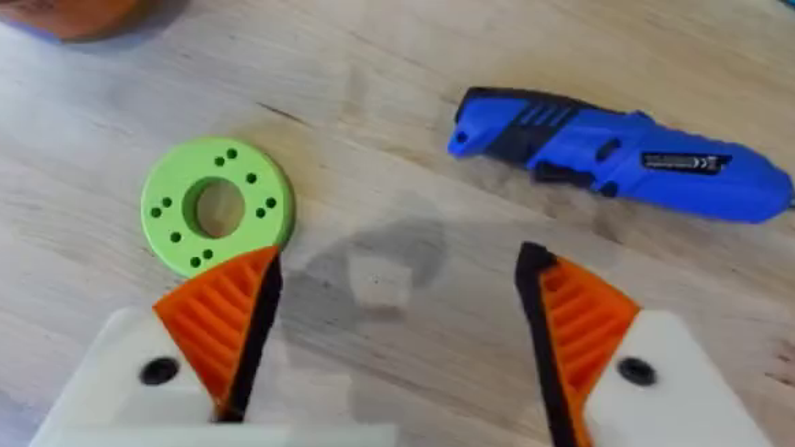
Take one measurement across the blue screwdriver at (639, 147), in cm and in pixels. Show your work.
Physical span ≈ 4.8 cm
Edges: (628, 198), (646, 116)
Span in the image = √((646 - 628)² + (198 - 116)²) = 84 px
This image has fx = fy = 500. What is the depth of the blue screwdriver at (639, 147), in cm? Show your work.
Distance = focal length · physical span / span in the image = 500 · 4.8 / 84 = 28.6 cm
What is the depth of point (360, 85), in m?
0.325
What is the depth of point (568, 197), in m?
0.323
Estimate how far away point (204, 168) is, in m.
0.302
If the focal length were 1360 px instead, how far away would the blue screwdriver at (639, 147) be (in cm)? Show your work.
Distance = focal length · physical span / span in the image = 1360 · 4.8 / 84 = 77.7 cm
